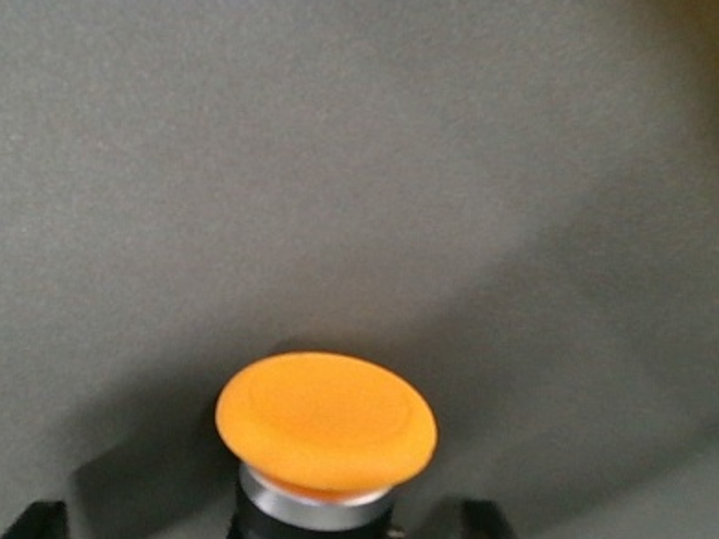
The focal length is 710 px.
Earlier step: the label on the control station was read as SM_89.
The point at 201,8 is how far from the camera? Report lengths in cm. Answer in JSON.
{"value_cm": 12.3}
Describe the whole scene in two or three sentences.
A rounded orange object that looks like a push button, with a silver ring and a black part below it, is near the bottom of the view. Behind it is a plain grey surface with soft shadows across it. Dark parts, probably the gripper's fingers, show at the bottom edge on either side.
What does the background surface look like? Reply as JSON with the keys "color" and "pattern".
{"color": "grey", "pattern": "plain"}
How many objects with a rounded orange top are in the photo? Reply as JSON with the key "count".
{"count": 1}
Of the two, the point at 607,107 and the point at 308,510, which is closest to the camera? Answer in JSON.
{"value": "point at 308,510"}
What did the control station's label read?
The control station's label read SM_89.
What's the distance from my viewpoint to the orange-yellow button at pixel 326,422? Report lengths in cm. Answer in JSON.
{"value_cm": 12.1}
